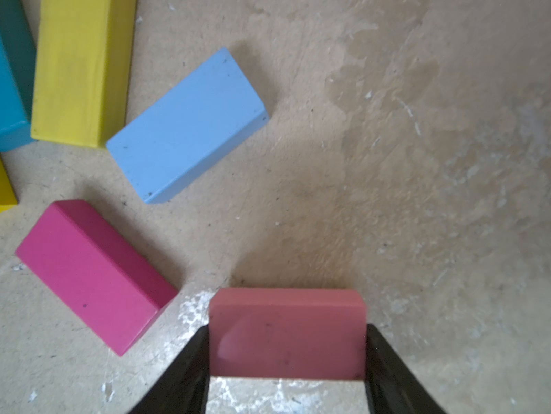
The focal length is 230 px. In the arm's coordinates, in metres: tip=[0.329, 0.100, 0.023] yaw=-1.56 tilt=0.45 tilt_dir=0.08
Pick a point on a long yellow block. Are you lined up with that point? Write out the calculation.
Long yellow block: pixel (87, 29)
Going straight down, the gripper lands at: (285, 339)
Gap right in the image ≈ -0.081 m
Gap up in the image ≈ 0.117 m
Image right, in the arm's axes = (cos(yaw), sin(yaw)) = (cos(-1.56), sin(-1.56)) = (0.011, -1.000)
Image up, in the arm's axes = (-sin(yaw), cos(yaw)) = (1.000, 0.011)
Move = gap right × image right + gap up × image up = -0.081 × (0.011, -1.000) + 0.117 × (1.000, 0.011) = (0.116, 0.082) m
Goal = tip + move = (0.329, 0.100) + (0.116, 0.082) = (0.445, 0.182) m
Distance to move = √(0.116² + 0.082²) = 0.142 m
Lined up (within 0.02 m)? 0.142 ≥ 0.02, so no
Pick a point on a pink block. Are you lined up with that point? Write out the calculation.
Pink block: pixel (73, 249)
Going straight down, the gripper lands at: (285, 339)
Gap right in the image ≈ -0.088 m
Gap up in the image ≈ 0.034 m
Image right, in the arm's axes = (cos(yaw), sin(yaw)) = (cos(-1.56), sin(-1.56)) = (0.011, -1.000)
Image up, in the arm's axes = (-sin(yaw), cos(yaw)) = (1.000, 0.011)
Move = gap right × image right + gap up × image up = -0.088 × (0.011, -1.000) + 0.034 × (1.000, 0.011) = (0.033, 0.088) m
Goal = tip + move = (0.329, 0.100) + (0.033, 0.088) = (0.362, 0.188) m
Distance to move = √(0.033² + 0.088²) = 0.094 m
Lined up (within 0.02 m)? 0.094 ≥ 0.02, so no
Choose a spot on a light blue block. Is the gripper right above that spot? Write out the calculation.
Light blue block: pixel (208, 114)
Going straight down, the gripper lands at: (285, 339)
Gap right in the image ≈ -0.030 m
Gap up in the image ≈ 0.084 m
Image right, in the arm's axes = (cos(yaw), sin(yaw)) = (cos(-1.56), sin(-1.56)) = (0.011, -1.000)
Image up, in the arm's axes = (-sin(yaw), cos(yaw)) = (1.000, 0.011)
Move = gap right × image right + gap up × image up = -0.030 × (0.011, -1.000) + 0.084 × (1.000, 0.011) = (0.084, 0.031) m
Goal = tip + move = (0.329, 0.100) + (0.084, 0.031) = (0.413, 0.131) m
Distance to move = √(0.084² + 0.031²) = 0.090 m
Lined up (within 0.02 m)? 0.090 ≥ 0.02, so no
